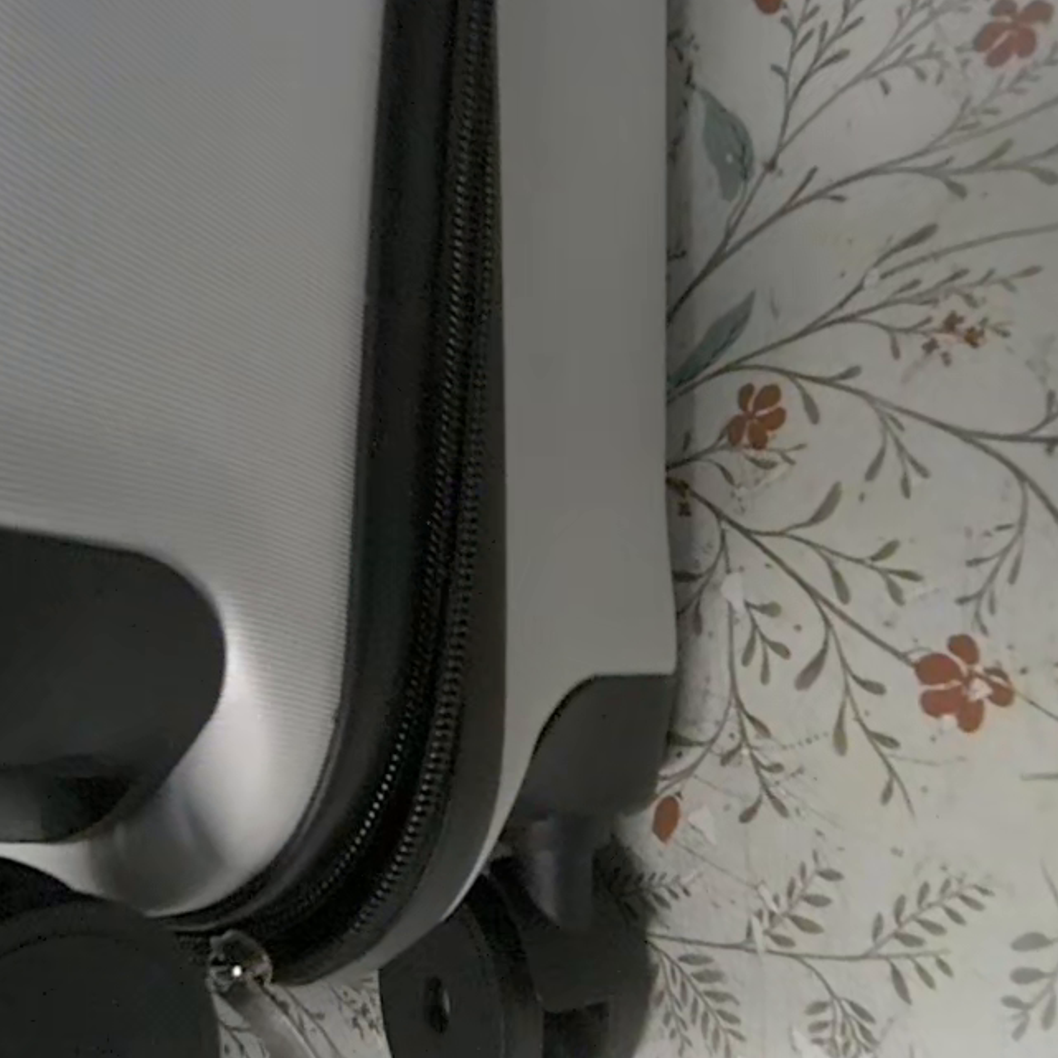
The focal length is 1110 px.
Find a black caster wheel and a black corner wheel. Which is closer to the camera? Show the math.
Black caster wheel: at (33, 1032), depth ≈ 14.0 cm
Black corner wheel: at (519, 991), depth ≈ 24.7 cm
Depths: 14.0 < 24.7
Closer to the camera: black caster wheel
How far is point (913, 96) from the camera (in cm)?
24.3
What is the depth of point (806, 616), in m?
0.253
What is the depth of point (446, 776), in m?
0.188
